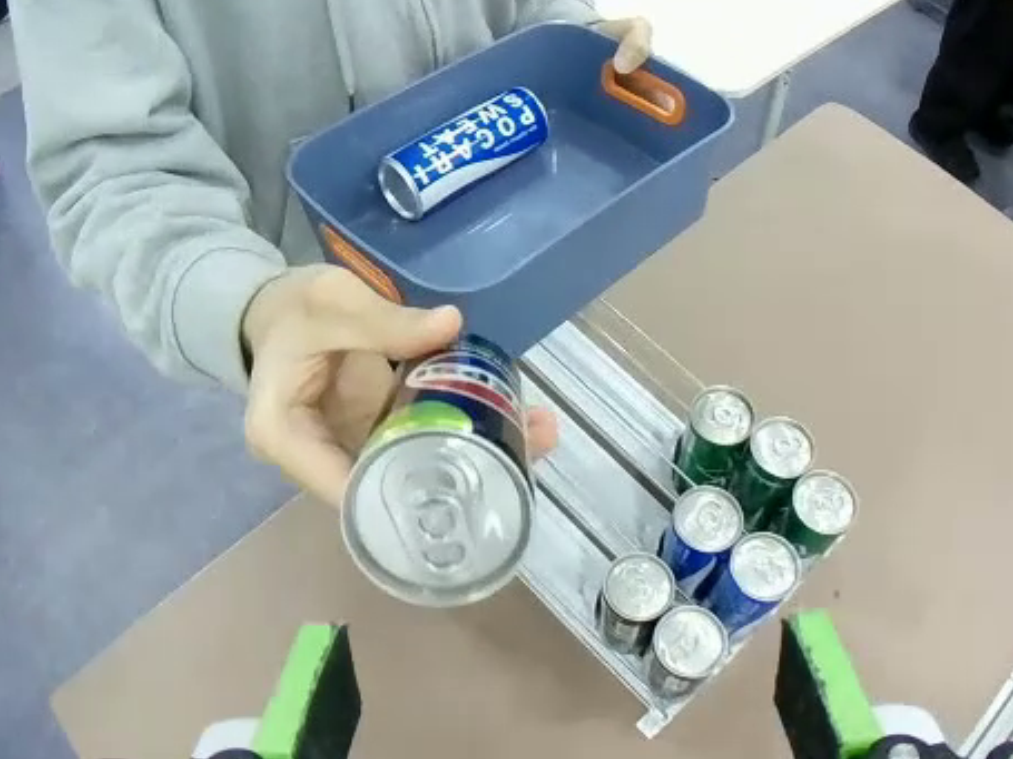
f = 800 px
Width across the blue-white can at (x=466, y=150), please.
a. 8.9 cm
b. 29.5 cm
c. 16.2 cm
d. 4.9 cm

d. 4.9 cm

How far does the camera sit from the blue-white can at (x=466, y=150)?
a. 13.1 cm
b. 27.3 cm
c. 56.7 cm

c. 56.7 cm

